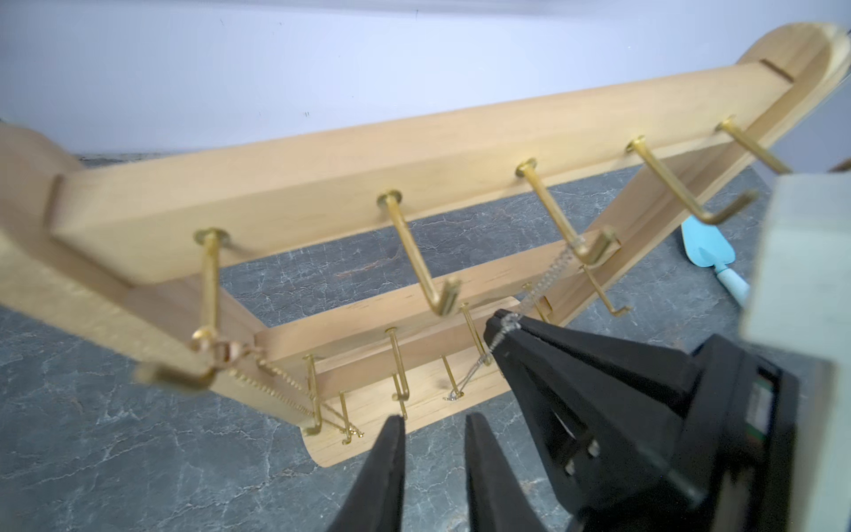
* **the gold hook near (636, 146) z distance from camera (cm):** 9.2
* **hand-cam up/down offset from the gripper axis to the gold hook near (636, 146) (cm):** up by 7.6
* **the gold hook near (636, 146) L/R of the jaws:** right
